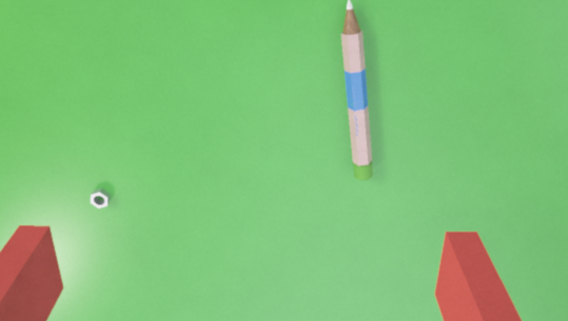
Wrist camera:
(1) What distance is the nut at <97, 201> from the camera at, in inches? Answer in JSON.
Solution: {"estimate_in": 13}
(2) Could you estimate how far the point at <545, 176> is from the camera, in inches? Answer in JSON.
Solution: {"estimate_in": 12}
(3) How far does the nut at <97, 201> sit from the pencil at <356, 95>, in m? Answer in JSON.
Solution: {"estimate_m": 0.16}
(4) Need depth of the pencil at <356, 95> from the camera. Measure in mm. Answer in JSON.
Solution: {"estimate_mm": 278}
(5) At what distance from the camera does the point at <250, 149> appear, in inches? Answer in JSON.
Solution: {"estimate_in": 12}
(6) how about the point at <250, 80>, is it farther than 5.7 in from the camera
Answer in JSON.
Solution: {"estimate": true}
